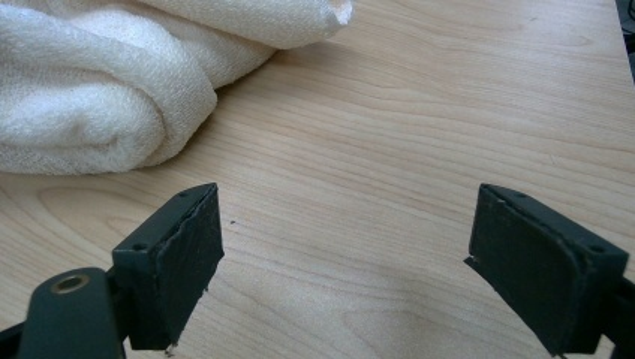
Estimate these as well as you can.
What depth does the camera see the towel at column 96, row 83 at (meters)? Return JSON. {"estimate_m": 0.130}
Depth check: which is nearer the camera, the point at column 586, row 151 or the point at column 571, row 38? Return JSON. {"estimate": "point at column 586, row 151"}
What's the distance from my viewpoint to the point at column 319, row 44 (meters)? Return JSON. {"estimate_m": 0.209}
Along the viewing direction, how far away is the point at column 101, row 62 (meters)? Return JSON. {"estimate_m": 0.124}
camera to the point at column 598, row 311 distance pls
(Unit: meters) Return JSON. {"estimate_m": 0.055}
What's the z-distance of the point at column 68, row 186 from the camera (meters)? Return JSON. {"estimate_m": 0.149}
